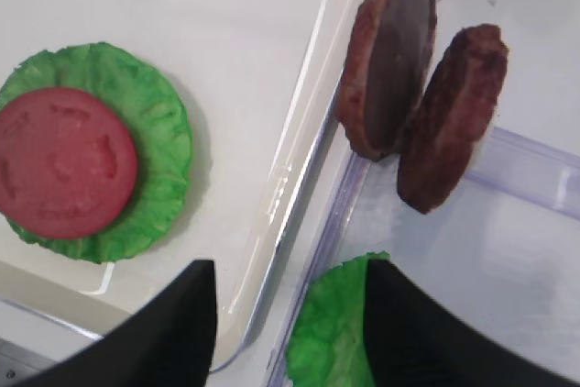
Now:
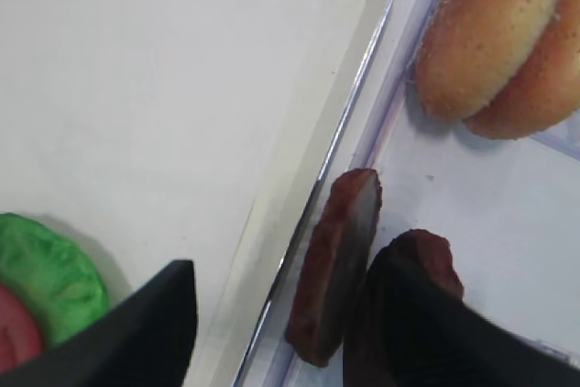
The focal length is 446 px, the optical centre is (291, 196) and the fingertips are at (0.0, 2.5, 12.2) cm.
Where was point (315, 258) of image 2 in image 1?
[360, 30]
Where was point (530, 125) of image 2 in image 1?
out of view
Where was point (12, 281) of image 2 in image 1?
[109, 102]
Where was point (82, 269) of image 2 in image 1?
[163, 90]
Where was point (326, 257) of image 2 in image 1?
[370, 26]
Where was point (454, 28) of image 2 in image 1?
out of view
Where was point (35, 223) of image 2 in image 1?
[123, 51]
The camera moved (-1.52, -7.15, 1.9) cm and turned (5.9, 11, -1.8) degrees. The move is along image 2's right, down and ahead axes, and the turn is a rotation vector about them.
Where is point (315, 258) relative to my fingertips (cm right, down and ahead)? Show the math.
Match in image 1: (360, 30)
Lens distortion: small
Corrected for the turn = (360, 30) rotated by (-5.9, -11, 1.8) degrees = (277, 83)
Shift in y = 83 - 258 = -175 px
Pixels from centre = 83 - 196 = -113 px
Depth = (focal length · move down - pixels from centre · move ahead) / shift = (446 · (-7.15) - (-113) · 1.9) / (-175) = (-3188.9 - (-214.7)) / (-175) = -2974.2 / (-175) = 17.0 cm
Right of the camera = (x - centre x) · depth / focal length = (315 - 291) · 17.0 / 446 = 0.9 cm
Down from the camera = (y - centre y) · depth / focal length = (258 - 196) · 17.0 / 446 = 2.4 cm
From the fingertips = (right, down, depth) - fingertips = (0.9, 2.4, 17.0) - (0.0, 2.5, 12.2) = (0.9, -0.1, 4.8) cm
Is that point where the fingertips would close? no
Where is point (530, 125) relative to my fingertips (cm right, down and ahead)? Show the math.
Match in image 1: out of view, so can't triangulate
Depth ≈ 20.1 cm
Right of the camera = (x - centre x) · depth / focal length = (530 - 291) · 20.1 / 446 = 10.8 cm
Down from the camera = (y - centre y) · depth / focal length = (125 - 196) · 20.1 / 446 = -3.2 cm
From the fingertips = (right, down, depth) - fingertips = (10.8, -3.2, 20.1) - (0.0, 2.5, 12.2) = (10.8, -5.7, 7.9) cm
Is that point where the fingertips would close? no
